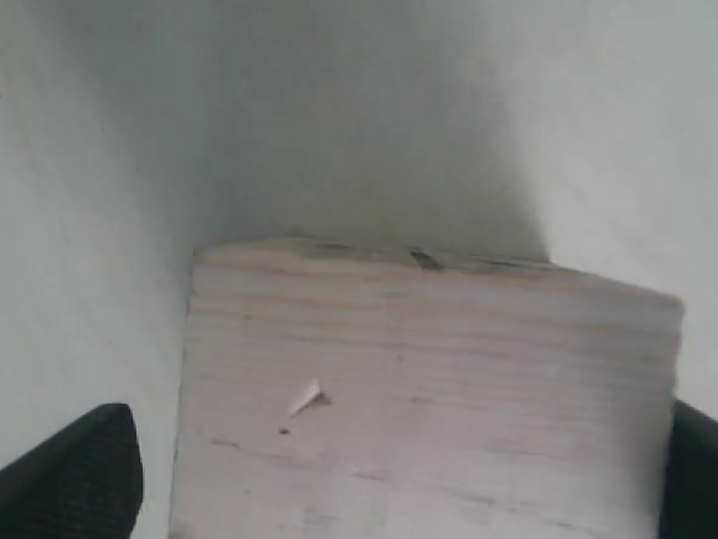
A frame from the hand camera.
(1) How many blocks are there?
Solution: Just one
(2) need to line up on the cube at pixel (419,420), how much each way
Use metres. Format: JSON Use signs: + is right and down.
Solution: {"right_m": 0.006, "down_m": -0.020}
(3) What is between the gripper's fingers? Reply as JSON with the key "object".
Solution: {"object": "pale block"}
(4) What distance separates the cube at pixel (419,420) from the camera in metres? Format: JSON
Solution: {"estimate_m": 0.092}
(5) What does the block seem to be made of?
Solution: It seems to be made of wood.
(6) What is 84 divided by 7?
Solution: 84 divided by 7 is 12.
